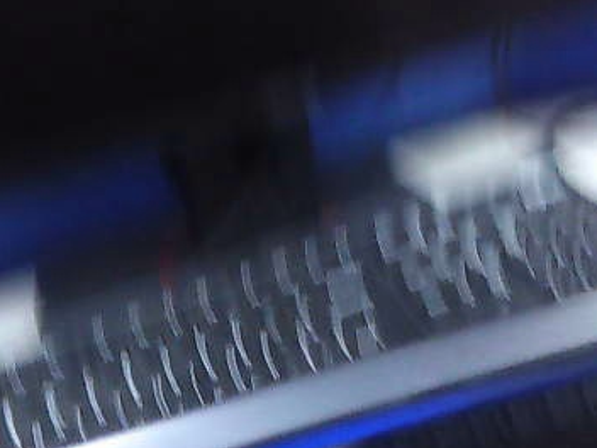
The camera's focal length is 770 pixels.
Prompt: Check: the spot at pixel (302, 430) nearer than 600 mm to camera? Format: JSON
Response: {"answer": true}

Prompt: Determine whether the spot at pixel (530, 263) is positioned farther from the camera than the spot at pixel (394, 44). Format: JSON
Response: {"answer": true}

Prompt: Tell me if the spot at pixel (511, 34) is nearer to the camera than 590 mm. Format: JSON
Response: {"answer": true}

